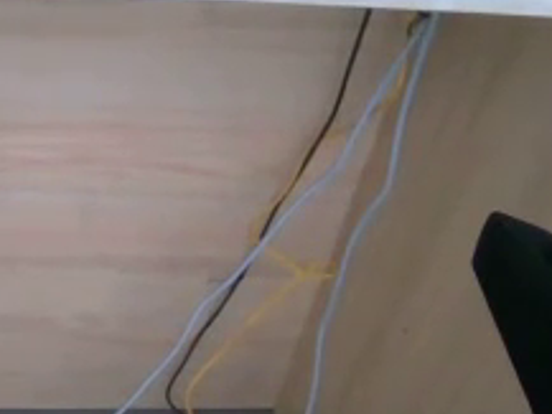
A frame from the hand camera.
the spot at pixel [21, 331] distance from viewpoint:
41.5 inches
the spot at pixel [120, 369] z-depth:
44.8 inches
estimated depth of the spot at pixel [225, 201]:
38.1 inches
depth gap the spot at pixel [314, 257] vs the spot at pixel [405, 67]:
7.4 inches
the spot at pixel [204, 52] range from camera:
32.9 inches
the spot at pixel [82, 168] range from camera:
35.4 inches
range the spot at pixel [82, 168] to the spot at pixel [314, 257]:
12.3 inches
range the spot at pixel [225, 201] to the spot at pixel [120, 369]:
12.9 inches
